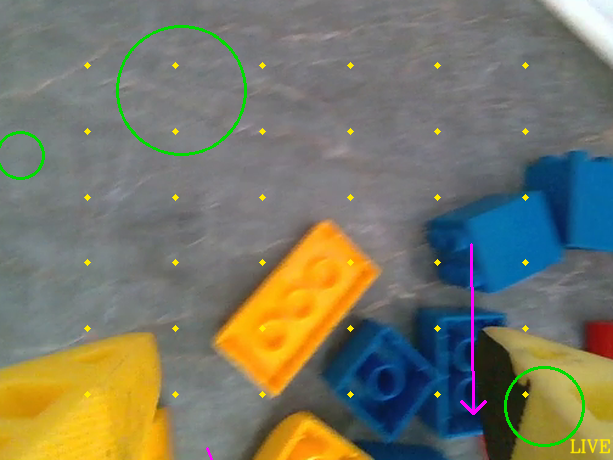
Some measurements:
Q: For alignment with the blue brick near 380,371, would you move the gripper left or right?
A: Right.
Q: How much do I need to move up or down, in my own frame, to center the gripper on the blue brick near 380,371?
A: 81 mm down.
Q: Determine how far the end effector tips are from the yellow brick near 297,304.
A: Approximately 97 mm.
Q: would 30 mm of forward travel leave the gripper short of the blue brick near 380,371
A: Yes.
